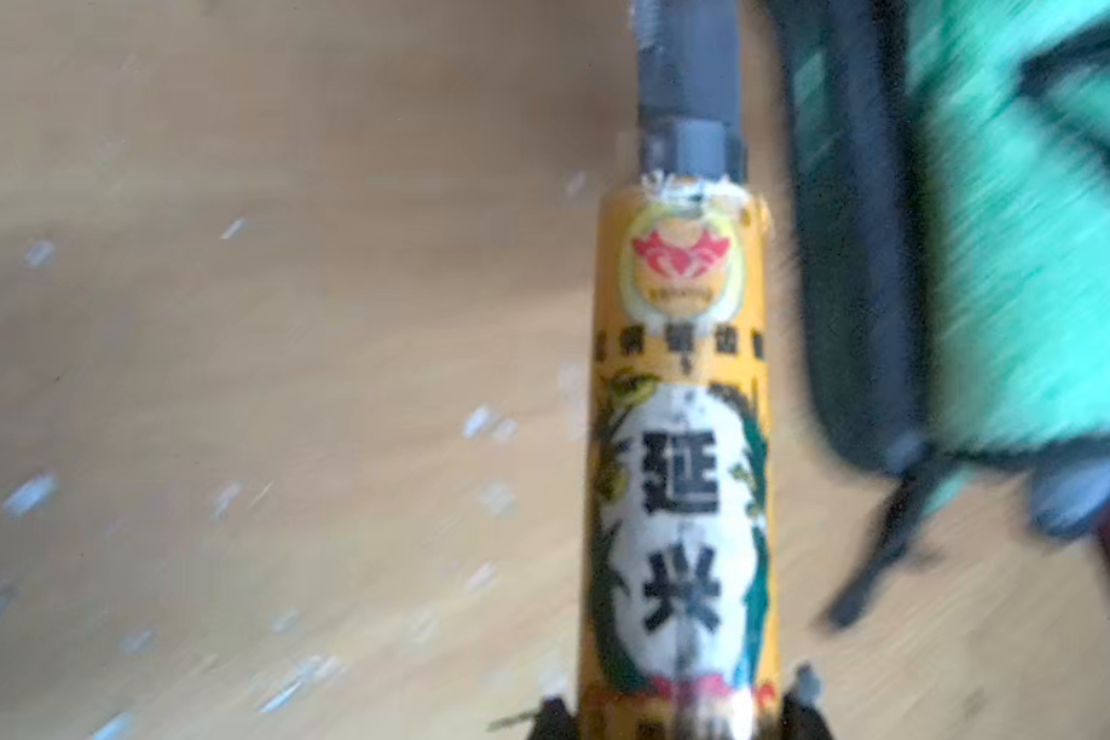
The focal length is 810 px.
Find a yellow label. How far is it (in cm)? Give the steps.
Pixel: (678, 636)
Endpoints: (588, 494), (769, 499)
Span in the image = √((769 − 588)² + (499 − 494)²) = 181 px
Physical span ≈ 1.7 cm
Depth = focal length × physical span ÷ span in the image = 810 × 1.7 ÷ 181 = 7.6 cm
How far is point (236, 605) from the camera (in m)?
0.210
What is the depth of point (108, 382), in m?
0.208
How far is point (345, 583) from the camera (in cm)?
23.0
